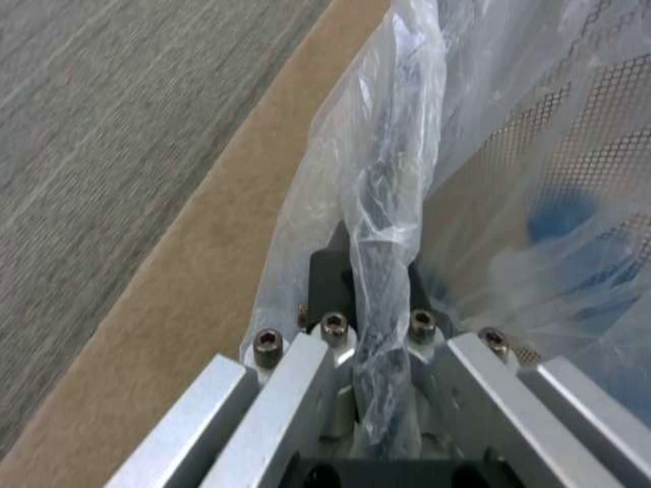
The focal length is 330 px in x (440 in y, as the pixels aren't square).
**depth of the surface at column 100, row 257
Use cm. Roughly is fine. Spell it out.**
Forty centimetres

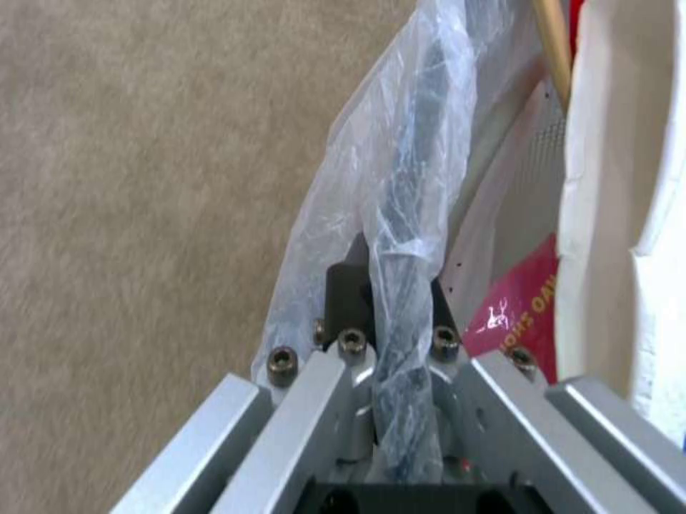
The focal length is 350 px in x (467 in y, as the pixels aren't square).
**depth of the surface at column 316, row 493
Use cm. Roughly is fine. Spell it out.**
Six centimetres

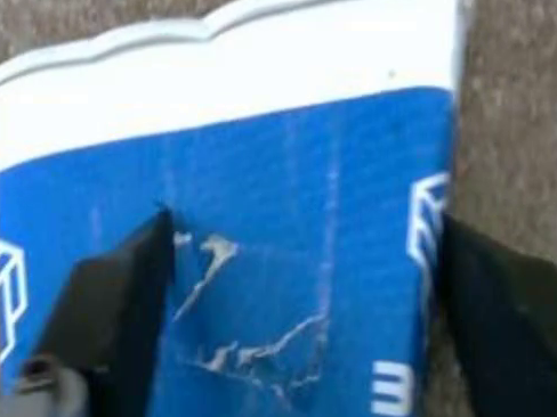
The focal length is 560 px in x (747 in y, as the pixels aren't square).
**depth of the surface at column 482, row 119
Use cm. Roughly is fine. Spell it out.**
Thirteen centimetres

